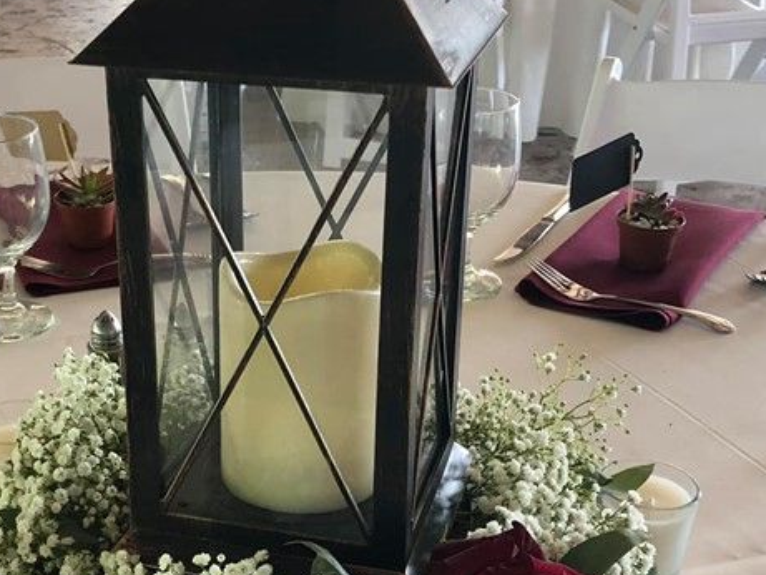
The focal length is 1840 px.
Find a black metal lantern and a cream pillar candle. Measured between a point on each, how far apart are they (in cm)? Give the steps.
Black metal lantern: pixel (296, 221), depth ≈ 71.4 cm
Cream pillar candle: pixel (319, 369), depth ≈ 72.6 cm
Offset across the image ≈ 5.8 cm
Depth offset = 72.6 − 71.4 = 1.2 cm
Straight-line distance = √(offset across the image² + depth offset²) = √(5.8² + 1.2²) = 5.9 cm
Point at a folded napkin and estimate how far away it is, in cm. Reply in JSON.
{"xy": [652, 286], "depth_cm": 125.8}
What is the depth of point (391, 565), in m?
0.749
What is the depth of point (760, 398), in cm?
112.3
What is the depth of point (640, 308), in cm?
122.1
